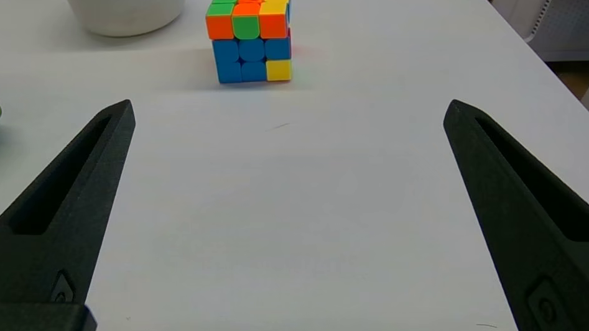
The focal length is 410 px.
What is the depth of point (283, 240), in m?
0.21
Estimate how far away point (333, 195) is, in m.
0.23
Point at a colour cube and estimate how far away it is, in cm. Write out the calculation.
Location: (248, 9)
Edges: (208, 32), (290, 32)
Apparent size = 290 − 208 = 82 px
Actual size ≈ 5.8 cm
Depth = focal length × actual size ÷ apparent size = 410 × 5.8 ÷ 82 = 29.0 cm
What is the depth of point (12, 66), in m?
0.35
